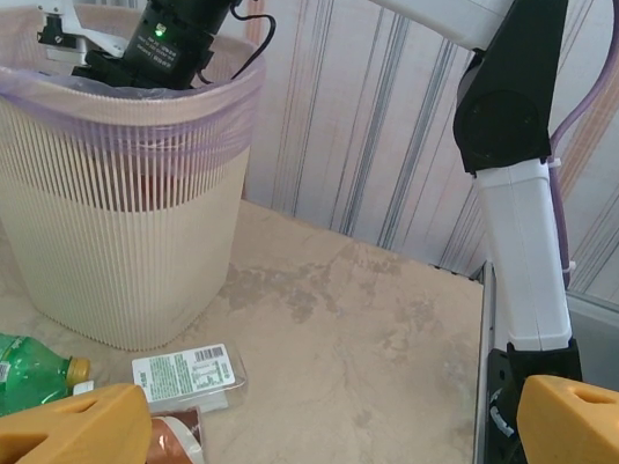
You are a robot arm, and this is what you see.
The picture puts the spot at (175, 147) at a depth of 36.8 cm.
The camera is separated from the spot at (407, 351) by 57.7 cm.
Measured point to point, the spot at (528, 21) and the spot at (407, 351) are 41.1 cm apart.
The spot at (44, 263) has a depth from the camera of 46.2 cm.
As the crow flies, the spot at (19, 405) to the spot at (102, 429) is 39.4 cm.
